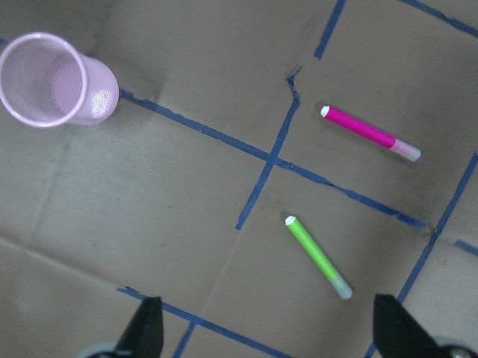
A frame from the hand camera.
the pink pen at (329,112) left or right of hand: Right.
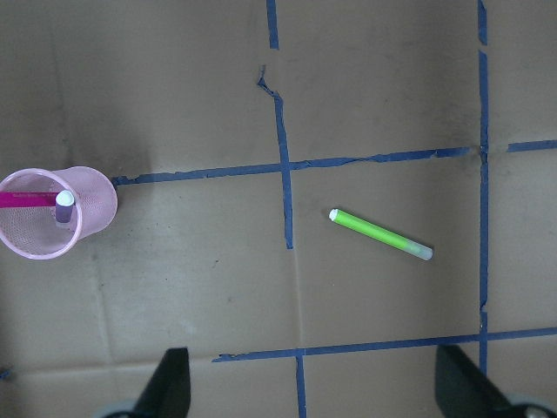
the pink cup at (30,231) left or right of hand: Left.
